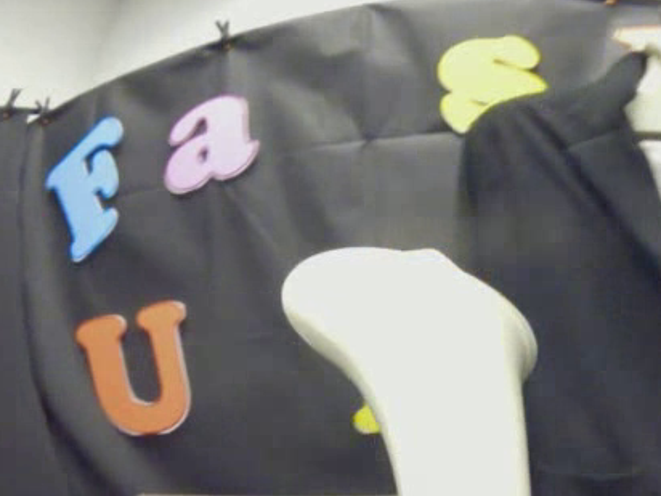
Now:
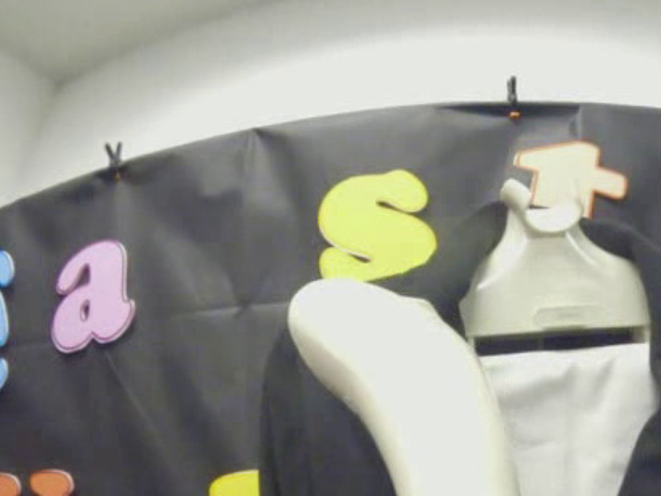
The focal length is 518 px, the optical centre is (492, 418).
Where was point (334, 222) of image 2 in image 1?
[453, 74]
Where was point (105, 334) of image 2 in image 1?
[225, 172]
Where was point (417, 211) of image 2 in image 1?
[530, 68]
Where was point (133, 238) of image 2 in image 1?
[251, 92]
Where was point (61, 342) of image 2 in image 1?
[176, 185]
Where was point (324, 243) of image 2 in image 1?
[444, 90]
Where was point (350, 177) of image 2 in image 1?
[466, 40]
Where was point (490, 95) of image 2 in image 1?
out of view
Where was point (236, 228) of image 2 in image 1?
[358, 79]
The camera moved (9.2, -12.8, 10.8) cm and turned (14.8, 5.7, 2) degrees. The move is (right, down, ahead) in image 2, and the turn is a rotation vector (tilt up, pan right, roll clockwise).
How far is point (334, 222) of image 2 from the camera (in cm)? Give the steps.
Same point in image 1: (453, 74)
Lens distortion: too large to triangulate
Depth by eye ≈ 76.1 cm
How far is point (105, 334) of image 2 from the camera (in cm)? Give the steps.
Same point in image 1: (225, 172)
Lens distortion: too large to triangulate
Depth by eye ≈ 71.8 cm
